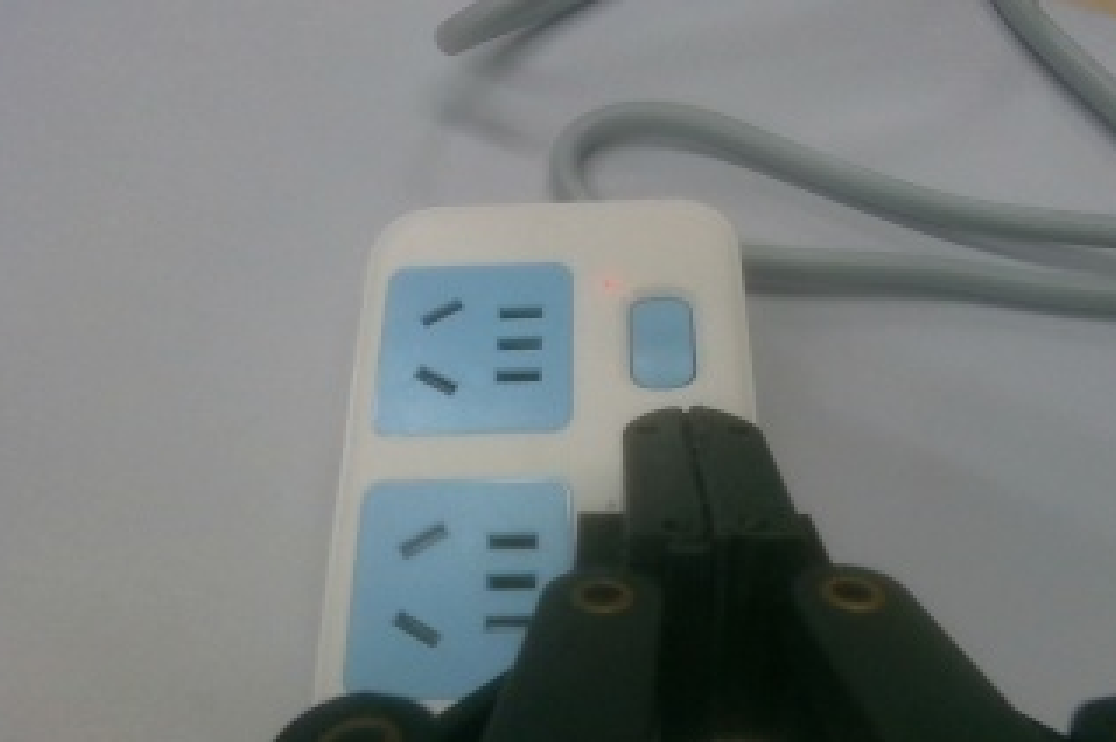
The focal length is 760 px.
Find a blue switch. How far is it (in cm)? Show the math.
Location: (659, 337)
Opposite edges: (631, 344), (694, 344)
Size in the image = 694 - 631 = 63 px
True size ≈ 1.1 cm
Depth = focal length · true size / size in the image = 760 · 1.1 / 63 = 13.3 cm
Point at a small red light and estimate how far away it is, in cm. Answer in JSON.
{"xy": [613, 285], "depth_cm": 13.9}
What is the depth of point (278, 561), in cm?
15.0
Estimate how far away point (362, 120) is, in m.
0.193
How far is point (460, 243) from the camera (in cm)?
14.4
